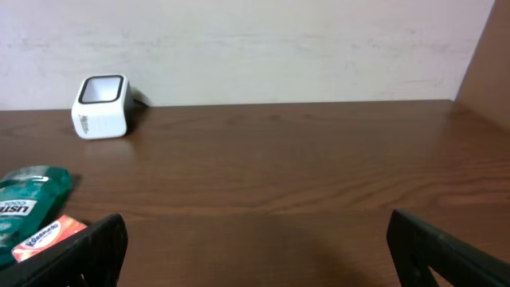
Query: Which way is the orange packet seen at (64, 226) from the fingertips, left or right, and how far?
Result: 19.5 centimetres left
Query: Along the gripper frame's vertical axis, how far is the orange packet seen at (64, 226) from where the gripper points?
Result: 11.8 centimetres down
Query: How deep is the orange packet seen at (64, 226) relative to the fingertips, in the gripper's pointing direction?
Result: 13.1 centimetres
